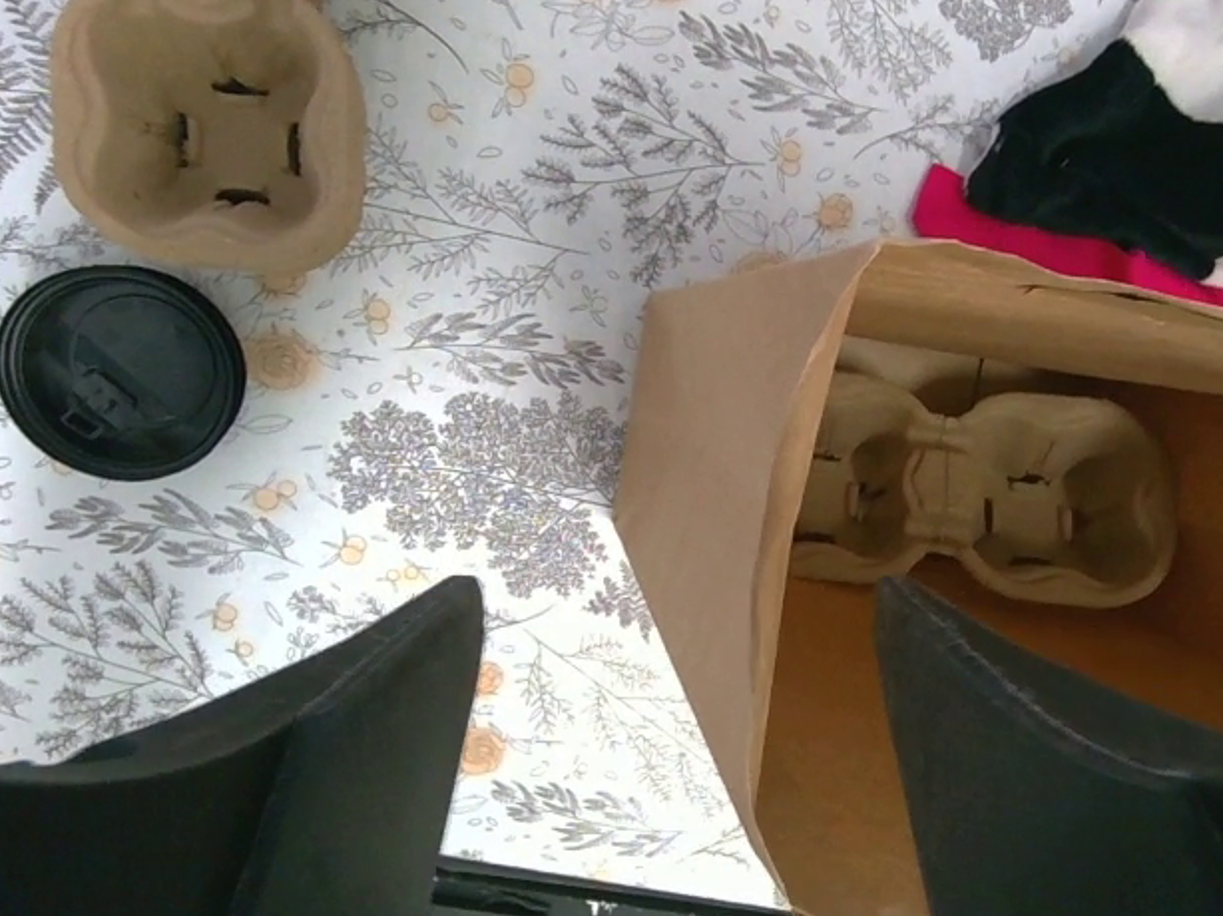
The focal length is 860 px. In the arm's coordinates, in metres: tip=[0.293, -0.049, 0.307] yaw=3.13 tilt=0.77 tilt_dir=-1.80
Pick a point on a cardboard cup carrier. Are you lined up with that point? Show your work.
Cardboard cup carrier: pixel (984, 488)
Where the gripper would land if lowered straight down: (568, 441)
Gap right in the image ~ 0.203 m
Gap up in the image ~ -0.022 m
Image right, in the arm's axes = (cos(yaw), sin(yaw)) = (cos(3.13), sin(3.13)) = (-1.000, 0.012)
Image up, in the arm's axes = (-sin(yaw), cos(yaw)) = (-0.012, -1.000)
Move = gap right * image right + gap up * image up = 0.203 * (-1.000, 0.012) + (-0.022) * (-0.012, -1.000) = (-0.203, 0.024) m
Target = tip + move = (0.293, -0.049) + (-0.203, 0.024) = (0.090, -0.025) m
Length of the move = sqrt((-0.203)**2 + 0.024**2) = 0.204 m
Lined up (within 0.02 m)? 0.204 >= 0.02, so no
